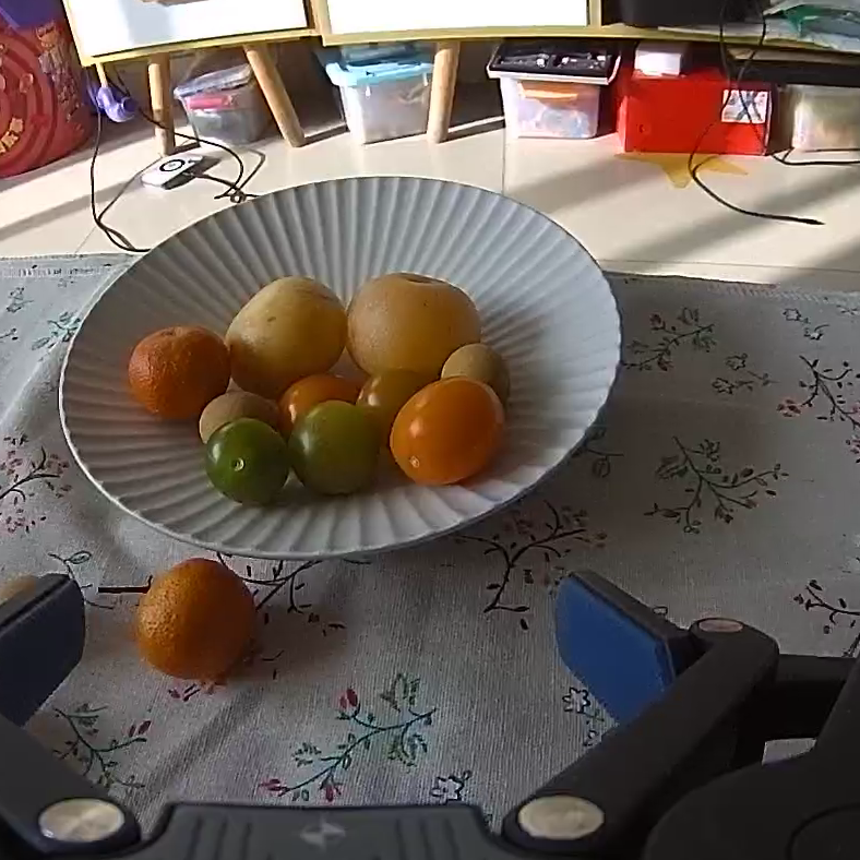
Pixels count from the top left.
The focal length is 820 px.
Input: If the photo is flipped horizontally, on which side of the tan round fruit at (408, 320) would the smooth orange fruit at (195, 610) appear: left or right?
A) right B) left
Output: A
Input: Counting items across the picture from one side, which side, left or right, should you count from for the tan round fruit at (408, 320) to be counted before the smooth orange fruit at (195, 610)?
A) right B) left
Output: A
